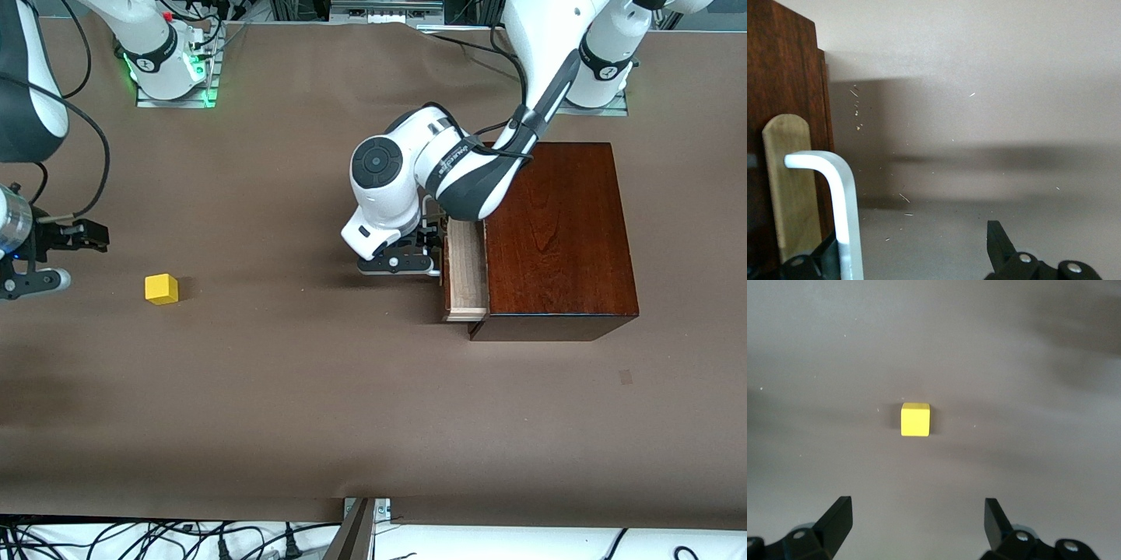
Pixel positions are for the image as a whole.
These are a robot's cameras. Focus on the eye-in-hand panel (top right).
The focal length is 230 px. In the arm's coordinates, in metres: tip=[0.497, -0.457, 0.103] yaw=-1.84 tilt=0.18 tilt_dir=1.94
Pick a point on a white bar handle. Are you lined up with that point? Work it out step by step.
White bar handle: at (843, 199)
Going straight down, the gripper lands at: (940, 175)
Gap right in the image ≈ -0.032 m
Gap up in the image ≈ 0.041 m (measured parallel to the ground, though from here the point appears below the landing spot)
Image right, in the arm's axes = (cos(yaw), sin(yaw)) = (cos(-1.84), sin(-1.84)) = (-0.266, -0.964)
Image up, in the arm's axes = (-sin(yaw), cos(yaw)) = (0.964, -0.266)
Move = gap right · image right + gap up · image up = -0.032 · (-0.266, -0.964) + 0.041 · (0.964, -0.266) = (0.048, 0.020) m
Goal = tip + move = (0.497, -0.457) + (0.048, 0.020) = (0.545, -0.437) m
Length of the move = √(0.048² + 0.020²) = 0.052 m
Lined up (within 0.02 m)? 0.052 ≥ 0.02, so no
